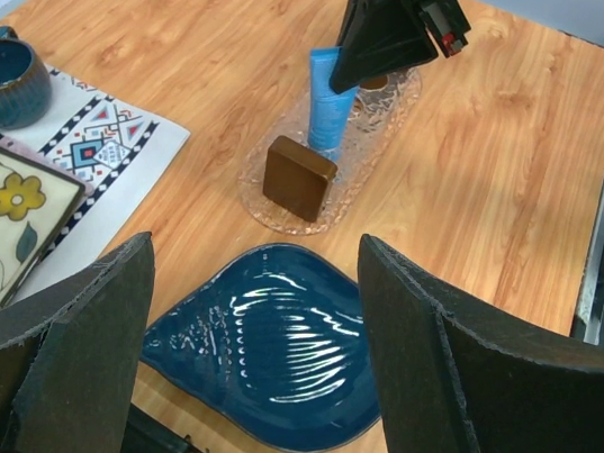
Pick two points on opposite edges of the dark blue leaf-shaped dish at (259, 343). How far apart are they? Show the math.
Real span ≈ 14.5 cm
Edges: (232, 420), (333, 267)
Apparent span = √((333 - 232)² + (420 - 267)²) = 183 px
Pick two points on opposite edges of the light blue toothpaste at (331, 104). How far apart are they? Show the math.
Real span ≈ 3.3 cm
Edges: (310, 103), (352, 105)
Apparent span = √((352 - 310)² + (105 - 103)²) = 42 px
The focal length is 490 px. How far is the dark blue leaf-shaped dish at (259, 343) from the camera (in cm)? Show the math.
Distance = focal length × real span / apparent span = 490 × 14.5 / 183 = 38.8 cm
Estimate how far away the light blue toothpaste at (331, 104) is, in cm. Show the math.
Distance = focal length × real span / apparent span = 490 × 3.3 / 42 = 38.5 cm
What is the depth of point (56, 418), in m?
0.08
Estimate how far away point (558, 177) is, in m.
0.52
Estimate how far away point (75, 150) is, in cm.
49.7
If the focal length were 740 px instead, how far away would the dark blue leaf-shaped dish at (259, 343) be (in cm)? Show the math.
Distance = focal length × real span / apparent span = 740 × 14.5 / 183 = 58.6 cm
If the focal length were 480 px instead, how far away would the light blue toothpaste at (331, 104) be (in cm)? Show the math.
Distance = focal length × real span / apparent span = 480 × 3.3 / 42 = 37.7 cm
